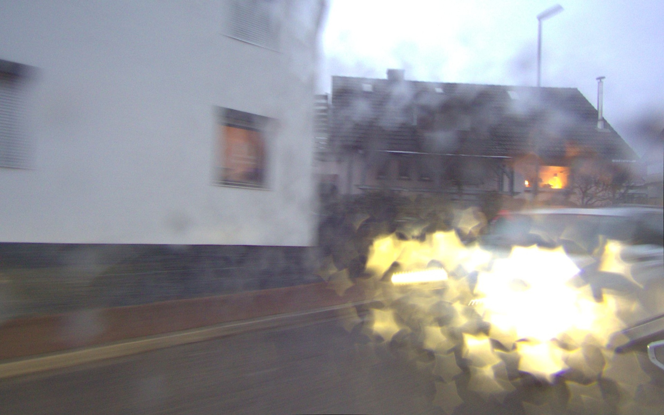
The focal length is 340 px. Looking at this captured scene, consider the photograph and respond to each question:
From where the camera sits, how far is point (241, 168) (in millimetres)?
6677

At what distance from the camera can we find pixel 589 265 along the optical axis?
136 inches

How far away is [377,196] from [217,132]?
6.71 metres

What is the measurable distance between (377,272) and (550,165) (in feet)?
46.0

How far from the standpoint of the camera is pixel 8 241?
4340 millimetres

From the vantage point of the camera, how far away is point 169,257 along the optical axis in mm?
5343

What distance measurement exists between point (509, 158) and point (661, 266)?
39.4 ft

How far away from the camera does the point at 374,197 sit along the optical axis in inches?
453

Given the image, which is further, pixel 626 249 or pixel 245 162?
pixel 245 162

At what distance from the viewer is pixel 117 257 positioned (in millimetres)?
4957

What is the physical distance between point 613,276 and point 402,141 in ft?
44.9

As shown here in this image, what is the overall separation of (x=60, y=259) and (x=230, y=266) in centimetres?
230

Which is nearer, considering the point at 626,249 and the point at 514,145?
the point at 626,249

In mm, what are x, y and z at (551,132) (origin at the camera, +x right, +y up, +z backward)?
(11073, 3804, -17415)

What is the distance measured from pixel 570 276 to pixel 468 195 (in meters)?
12.8

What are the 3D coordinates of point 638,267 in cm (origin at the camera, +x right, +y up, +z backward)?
(317, -58, -355)

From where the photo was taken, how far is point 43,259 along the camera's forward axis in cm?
451

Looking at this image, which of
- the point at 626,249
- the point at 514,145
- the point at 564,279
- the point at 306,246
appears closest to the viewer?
the point at 564,279

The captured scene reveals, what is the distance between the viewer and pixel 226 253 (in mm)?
5845

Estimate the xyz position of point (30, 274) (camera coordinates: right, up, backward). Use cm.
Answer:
(-394, -80, -441)

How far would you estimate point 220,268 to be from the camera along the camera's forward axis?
18.9 feet

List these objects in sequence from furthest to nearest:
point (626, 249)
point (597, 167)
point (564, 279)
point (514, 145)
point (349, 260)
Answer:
point (514, 145) > point (597, 167) > point (349, 260) > point (626, 249) > point (564, 279)

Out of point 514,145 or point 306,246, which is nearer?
point 306,246
